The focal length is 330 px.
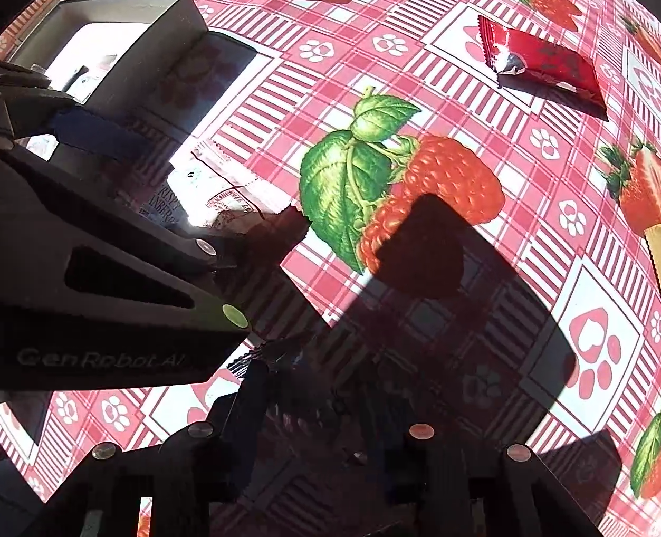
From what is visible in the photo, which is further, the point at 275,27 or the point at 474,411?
the point at 275,27

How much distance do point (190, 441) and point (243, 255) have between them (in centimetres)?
10.3

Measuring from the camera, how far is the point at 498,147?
6.39 inches

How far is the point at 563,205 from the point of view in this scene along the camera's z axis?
15.7cm

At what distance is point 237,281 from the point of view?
0.16m

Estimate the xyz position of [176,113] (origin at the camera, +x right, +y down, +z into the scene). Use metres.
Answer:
(-0.094, -0.099, 0.171)

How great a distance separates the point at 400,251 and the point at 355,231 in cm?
2.4

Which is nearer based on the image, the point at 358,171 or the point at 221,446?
the point at 221,446

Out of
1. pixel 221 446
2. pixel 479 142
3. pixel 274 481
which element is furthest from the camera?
pixel 479 142

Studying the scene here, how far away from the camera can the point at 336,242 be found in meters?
0.16

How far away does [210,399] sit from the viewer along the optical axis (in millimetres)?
152

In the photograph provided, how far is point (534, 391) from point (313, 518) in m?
0.14

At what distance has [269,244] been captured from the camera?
160 mm

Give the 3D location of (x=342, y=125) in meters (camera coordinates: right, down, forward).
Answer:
(0.007, -0.078, 0.166)

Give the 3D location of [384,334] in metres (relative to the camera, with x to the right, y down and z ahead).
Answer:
(0.026, 0.032, 0.153)

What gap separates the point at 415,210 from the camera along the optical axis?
0.524 ft

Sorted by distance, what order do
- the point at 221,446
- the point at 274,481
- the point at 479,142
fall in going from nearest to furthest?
the point at 221,446
the point at 274,481
the point at 479,142

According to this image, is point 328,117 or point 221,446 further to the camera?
point 328,117

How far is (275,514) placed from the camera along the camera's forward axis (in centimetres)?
14.1

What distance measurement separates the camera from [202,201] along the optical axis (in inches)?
6.29

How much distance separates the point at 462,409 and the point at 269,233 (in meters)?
0.13

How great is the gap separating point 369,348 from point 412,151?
0.10 m

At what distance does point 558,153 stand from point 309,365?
0.20 meters
